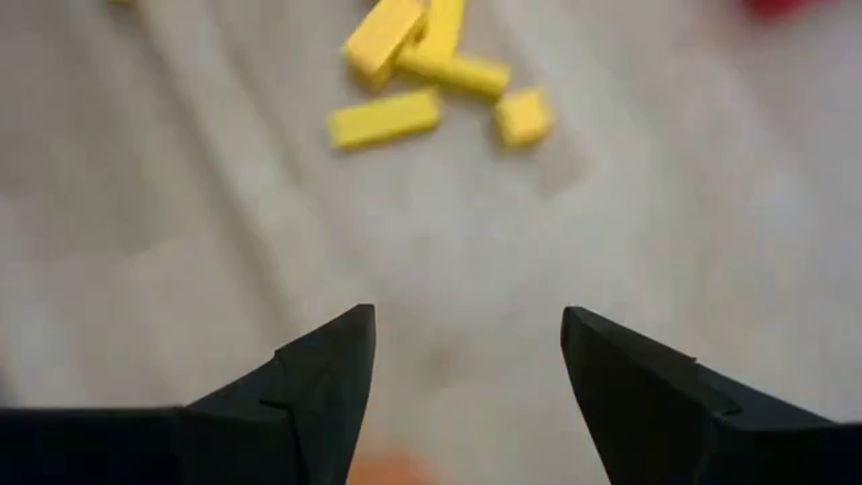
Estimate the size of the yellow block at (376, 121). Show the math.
True span ~ 7.7 cm
Opposite edges: (331, 133), (438, 106)
Apparent span = sqrt((438 - 331)**2 + (133 - 106)**2) = 110 px
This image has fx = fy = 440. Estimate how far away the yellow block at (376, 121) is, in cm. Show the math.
Depth = focal length * true span / apparent span = 440 * 7.7 / 110 = 30.8 cm
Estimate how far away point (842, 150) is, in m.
0.337
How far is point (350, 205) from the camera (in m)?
0.308
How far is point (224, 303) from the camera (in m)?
0.294
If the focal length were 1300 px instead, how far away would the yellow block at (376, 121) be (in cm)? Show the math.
Depth = focal length * true span / apparent span = 1300 * 7.7 / 110 = 91.0 cm
